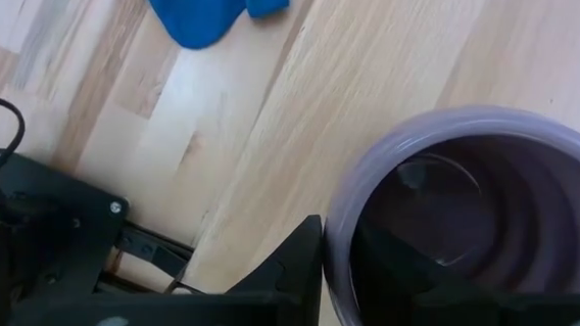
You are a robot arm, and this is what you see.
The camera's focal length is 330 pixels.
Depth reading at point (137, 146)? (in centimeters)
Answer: 32.9
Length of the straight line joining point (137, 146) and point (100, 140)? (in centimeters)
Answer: 3.5
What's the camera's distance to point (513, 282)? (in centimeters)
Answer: 11.6
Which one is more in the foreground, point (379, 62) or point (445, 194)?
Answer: point (445, 194)
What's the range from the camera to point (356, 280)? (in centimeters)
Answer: 9.0
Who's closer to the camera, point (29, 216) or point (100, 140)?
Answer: point (29, 216)
